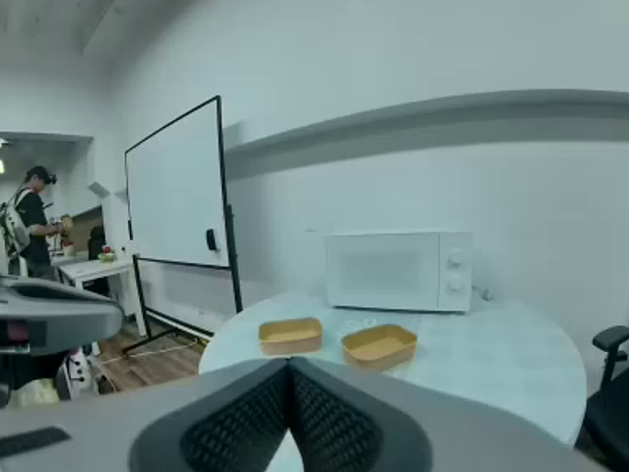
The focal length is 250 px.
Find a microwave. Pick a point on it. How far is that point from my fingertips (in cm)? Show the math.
Where the fingertips would meet: at (281, 357), depth: about 10.7 cm
Microwave: at (404, 272), depth: about 71.1 cm
Forward = object depth - fingertip depth = 71.1 - 10.7 = 60.4 cm
Right of the fingertips: about 33.3 cm
Down from the fingertips: about 4.1 cm
Distance = sqrt(forward^2 + right^2 + down^2) = sqrt(60.4^2 + 33.3^2 + 4.1^2) = 69.1 cm
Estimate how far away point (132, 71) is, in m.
1.952
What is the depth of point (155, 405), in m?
0.062
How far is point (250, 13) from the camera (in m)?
1.145
